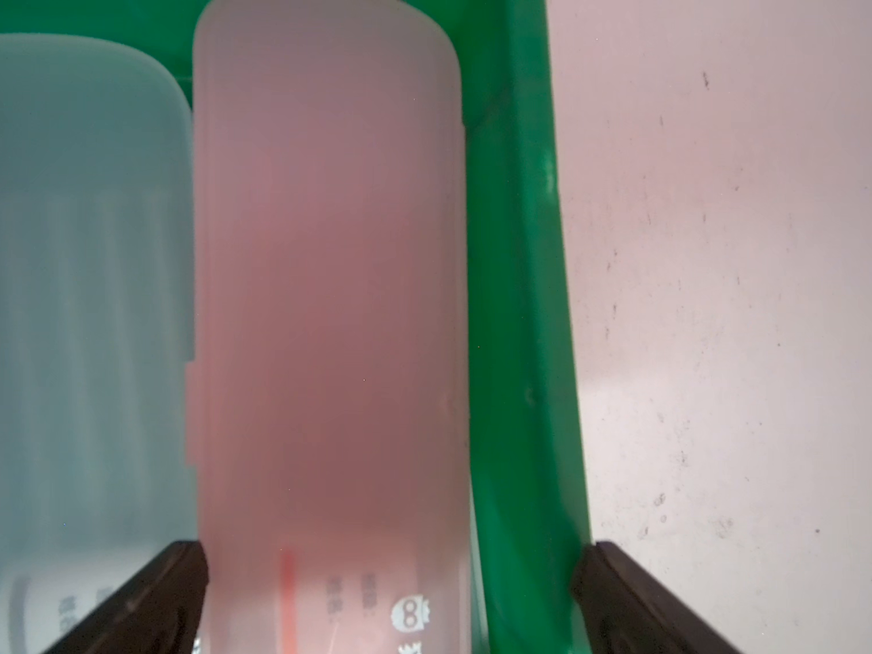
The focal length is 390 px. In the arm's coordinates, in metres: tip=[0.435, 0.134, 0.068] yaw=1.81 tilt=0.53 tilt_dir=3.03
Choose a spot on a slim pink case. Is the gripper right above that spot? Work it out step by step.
Slim pink case: pixel (297, 197)
Going straight down, the gripper lands at: (404, 559)
Offset right in the picture ≈ -0.027 m
Offset up in the picture ≈ 0.086 m
Picture right, in the arm's axes = (cos(yaw), sin(yaw)) = (cos(1.81), sin(1.81)) = (-0.237, 0.972)
Picture up, in the arm's axes = (-sin(yaw), cos(yaw)) = (-0.972, -0.237)
Move = offset right × picture right + offset up × picture up = -0.027 × (-0.237, 0.972) + 0.086 × (-0.972, -0.237) = (-0.077, -0.047) m
Goal = tip + move = (0.435, 0.134) + (-0.077, -0.047) = (0.358, 0.087) m
Distance to move = √((-0.077)² + (-0.047)²) = 0.090 m
Lined up (within 0.02 m)? 0.090 ≥ 0.02, so no
